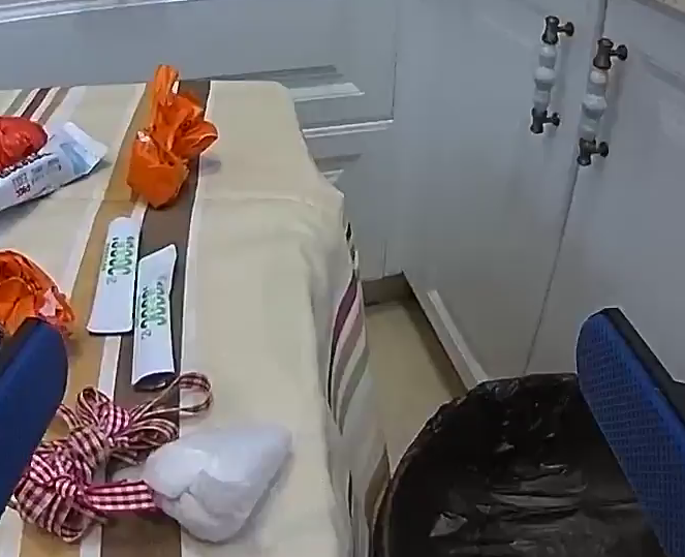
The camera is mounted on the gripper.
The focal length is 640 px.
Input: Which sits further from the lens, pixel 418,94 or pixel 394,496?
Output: pixel 418,94
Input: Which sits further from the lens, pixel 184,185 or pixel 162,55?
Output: pixel 162,55
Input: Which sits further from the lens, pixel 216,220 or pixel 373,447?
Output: pixel 373,447
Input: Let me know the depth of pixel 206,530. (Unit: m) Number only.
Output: 0.200
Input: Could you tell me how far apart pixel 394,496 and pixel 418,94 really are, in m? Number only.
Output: 0.649
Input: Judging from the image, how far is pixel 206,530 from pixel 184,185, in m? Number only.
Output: 0.260
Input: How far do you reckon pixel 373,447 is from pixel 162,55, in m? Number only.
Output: 0.601
